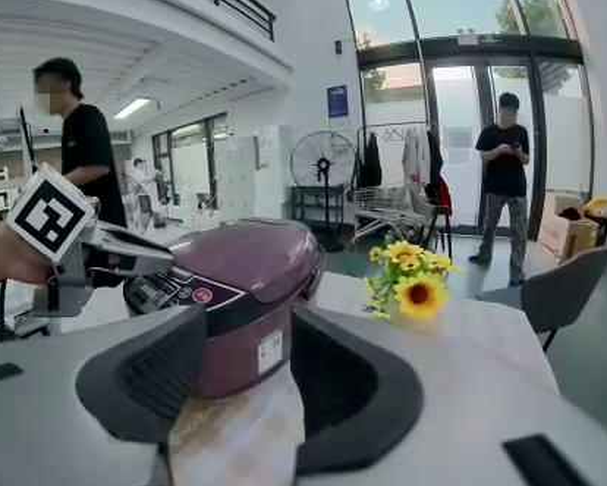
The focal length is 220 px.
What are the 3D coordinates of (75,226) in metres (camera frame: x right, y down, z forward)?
(-0.209, -0.005, 0.140)

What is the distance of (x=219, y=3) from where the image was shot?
163.1 cm

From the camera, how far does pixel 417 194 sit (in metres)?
2.371

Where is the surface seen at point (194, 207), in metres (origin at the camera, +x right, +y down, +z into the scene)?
(-2.497, -0.767, 4.652)

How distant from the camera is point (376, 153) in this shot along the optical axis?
9.376 feet

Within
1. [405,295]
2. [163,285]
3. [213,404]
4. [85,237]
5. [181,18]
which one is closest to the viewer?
[85,237]

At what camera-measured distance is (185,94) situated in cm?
331.4

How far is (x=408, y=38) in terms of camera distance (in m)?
2.363

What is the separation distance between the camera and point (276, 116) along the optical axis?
3267 millimetres

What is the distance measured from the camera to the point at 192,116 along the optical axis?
3.960 m

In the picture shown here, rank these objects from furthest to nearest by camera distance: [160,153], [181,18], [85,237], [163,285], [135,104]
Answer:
[160,153] → [135,104] → [181,18] → [163,285] → [85,237]

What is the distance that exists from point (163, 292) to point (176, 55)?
319.6 cm

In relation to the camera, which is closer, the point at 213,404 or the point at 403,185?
the point at 213,404

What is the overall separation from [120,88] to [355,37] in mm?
3644

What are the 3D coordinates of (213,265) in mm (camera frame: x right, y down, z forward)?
(-117, 32, 279)

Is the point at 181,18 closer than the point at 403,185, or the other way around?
the point at 181,18

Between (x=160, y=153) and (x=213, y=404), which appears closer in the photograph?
(x=213, y=404)

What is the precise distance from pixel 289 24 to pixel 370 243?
3651 millimetres

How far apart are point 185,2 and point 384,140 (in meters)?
2.851

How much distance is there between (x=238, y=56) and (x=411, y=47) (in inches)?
96.38

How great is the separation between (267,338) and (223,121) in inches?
189.91

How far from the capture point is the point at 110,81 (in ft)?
6.370

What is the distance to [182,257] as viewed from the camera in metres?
0.287
